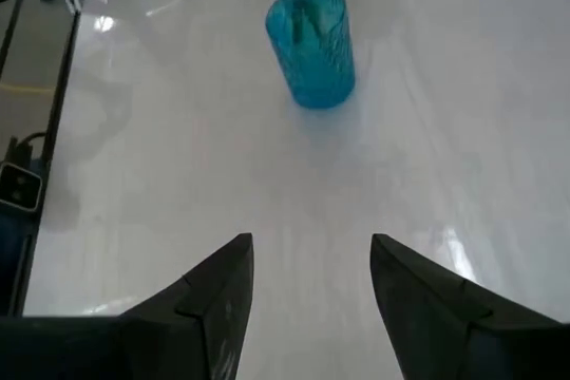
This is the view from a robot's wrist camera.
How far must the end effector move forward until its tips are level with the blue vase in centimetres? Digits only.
19.4

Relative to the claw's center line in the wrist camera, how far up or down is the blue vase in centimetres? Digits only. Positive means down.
-6.3

